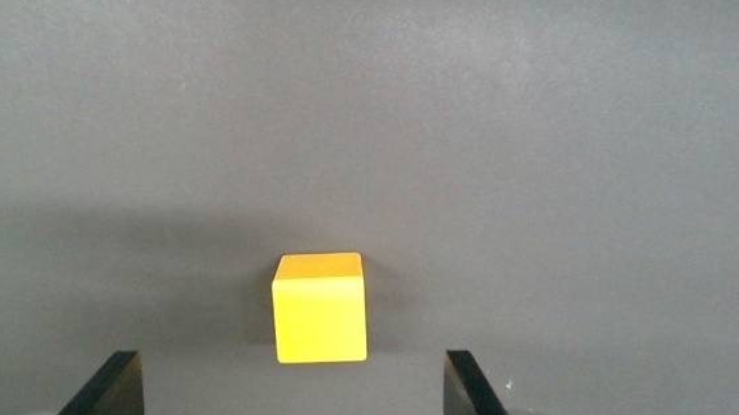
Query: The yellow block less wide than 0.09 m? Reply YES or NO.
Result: YES
